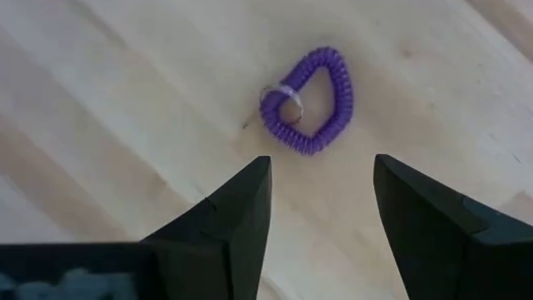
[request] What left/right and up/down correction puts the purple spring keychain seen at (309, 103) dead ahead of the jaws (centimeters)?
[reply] left: 0.5 cm, then up: 0.3 cm
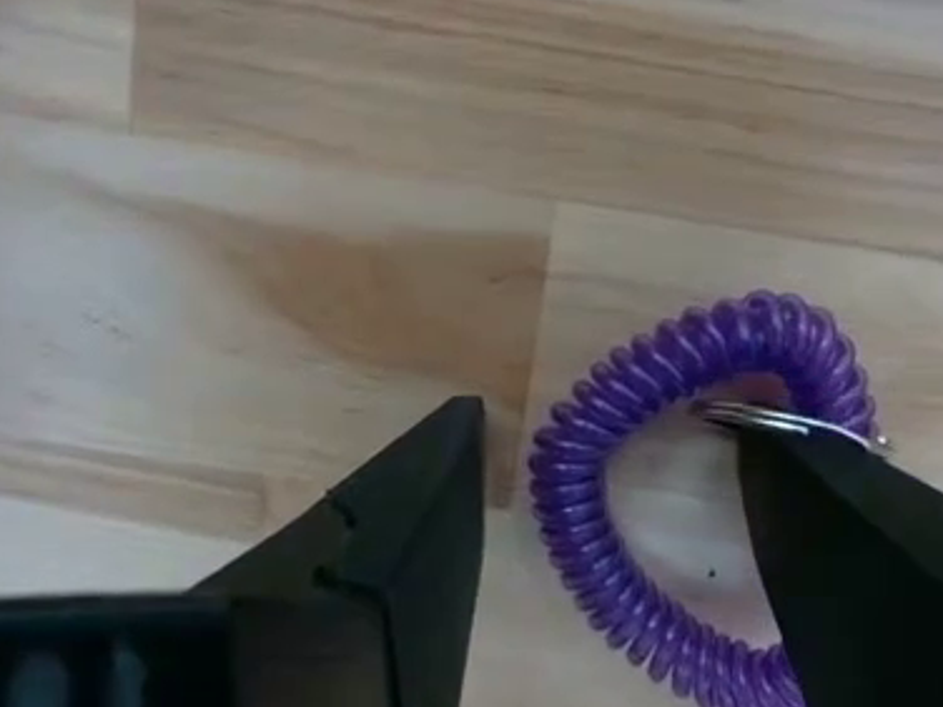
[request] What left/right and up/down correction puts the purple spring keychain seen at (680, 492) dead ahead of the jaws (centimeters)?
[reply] right: 0.9 cm, then down: 1.1 cm
